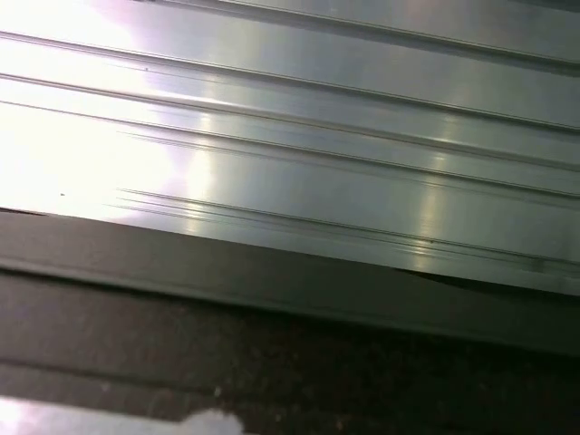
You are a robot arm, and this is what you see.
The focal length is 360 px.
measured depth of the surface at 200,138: 21.3 centimetres
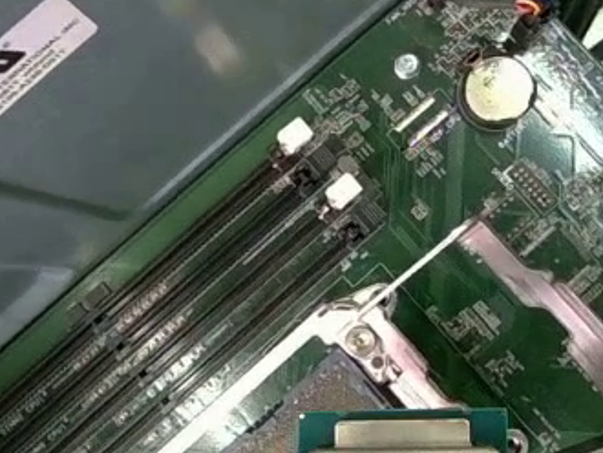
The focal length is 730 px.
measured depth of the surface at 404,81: 21.5 centimetres
